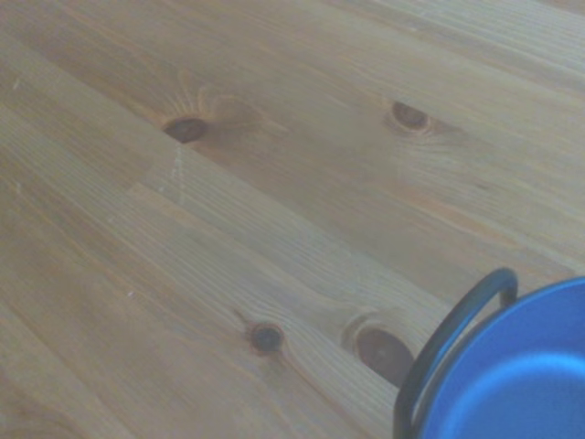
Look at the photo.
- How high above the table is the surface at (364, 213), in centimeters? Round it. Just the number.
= 0
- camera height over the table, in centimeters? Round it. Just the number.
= 26
